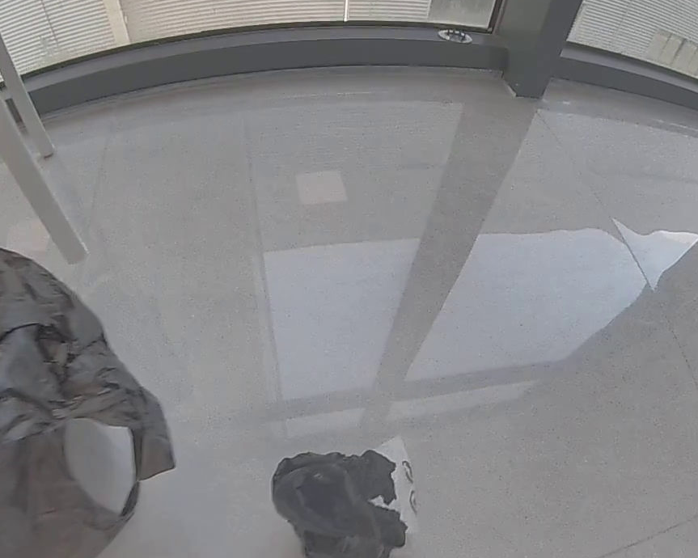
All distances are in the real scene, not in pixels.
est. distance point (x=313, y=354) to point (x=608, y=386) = 36 centimeters
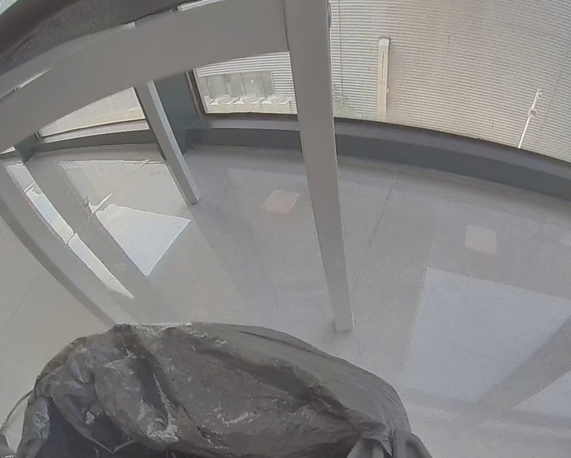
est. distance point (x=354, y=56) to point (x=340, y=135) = 19 centimeters
